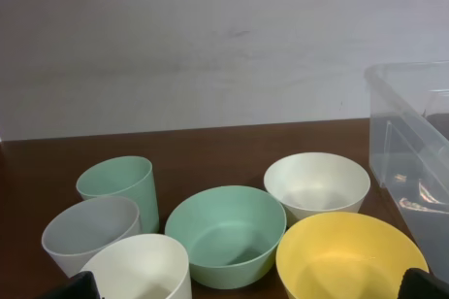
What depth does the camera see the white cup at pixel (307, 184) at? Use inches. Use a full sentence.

Along the camera's viewing axis, the white cup at pixel (307, 184) is 16.5 inches out.

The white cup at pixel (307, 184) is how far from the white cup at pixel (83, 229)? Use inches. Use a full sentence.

Between the white cup at pixel (83, 229) and the white cup at pixel (307, 184), the distance is 10.4 inches.

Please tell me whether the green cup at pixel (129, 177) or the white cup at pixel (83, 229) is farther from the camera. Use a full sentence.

Of the green cup at pixel (129, 177) and the white cup at pixel (83, 229), the one farther from the camera is the green cup.

